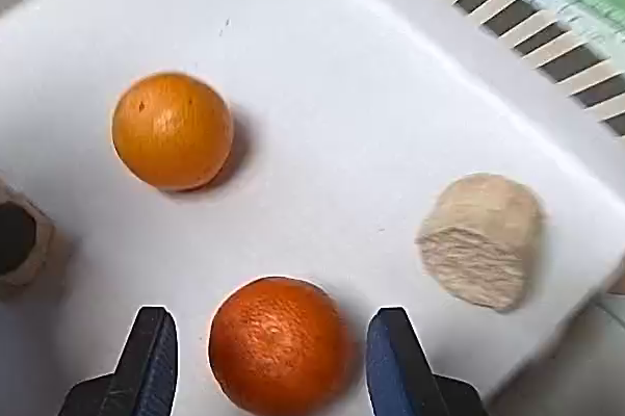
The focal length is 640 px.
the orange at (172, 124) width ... 0.034 meters
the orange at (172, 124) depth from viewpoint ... 0.170 meters
